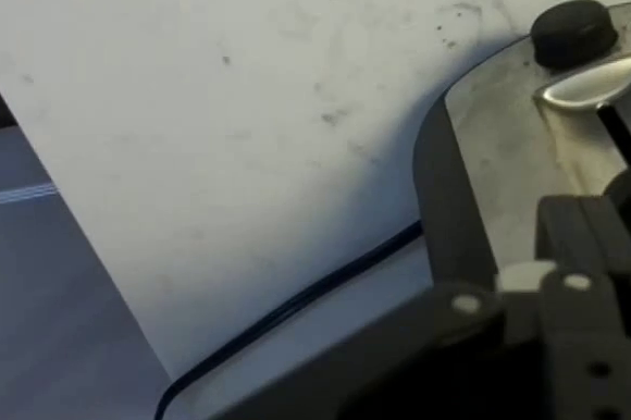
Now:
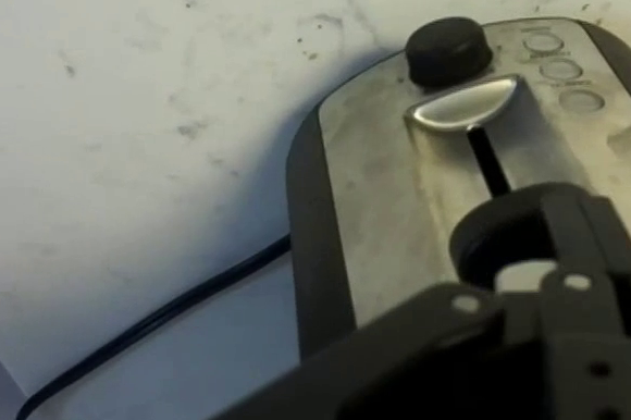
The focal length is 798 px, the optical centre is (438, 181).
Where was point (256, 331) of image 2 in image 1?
hidden
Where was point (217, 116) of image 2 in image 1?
[358, 104]
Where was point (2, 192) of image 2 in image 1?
[159, 177]
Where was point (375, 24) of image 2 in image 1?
[512, 11]
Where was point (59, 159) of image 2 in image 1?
[211, 146]
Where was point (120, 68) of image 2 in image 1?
[271, 57]
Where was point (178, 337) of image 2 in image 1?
[312, 323]
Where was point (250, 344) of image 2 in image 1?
hidden
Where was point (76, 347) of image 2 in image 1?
[217, 330]
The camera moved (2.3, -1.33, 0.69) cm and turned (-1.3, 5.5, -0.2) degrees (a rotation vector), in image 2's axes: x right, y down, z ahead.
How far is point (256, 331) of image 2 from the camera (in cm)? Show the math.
Match in image 1: hidden, so can't triangulate
Estimated depth ≈ 37.3 cm
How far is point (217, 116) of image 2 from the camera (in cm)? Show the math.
Match in image 1: (358, 104)
Lens distortion: small
With the camera's turn undone = (358, 104) rotated by (1.3, -5.5, 0.2) degrees = (280, 84)
Shift in x = 280 - 217 = 63 px
Pixels from centre = 280 - 438 = -158 px
Depth = (focal length * move right - pixels from centre * move ahead) / shift = (798 * 2.3 - (-158) * 0.69) / 63 = (1835.4 - (-109.02)) / 63 = 1944.42 / 63 = 30.9 cm
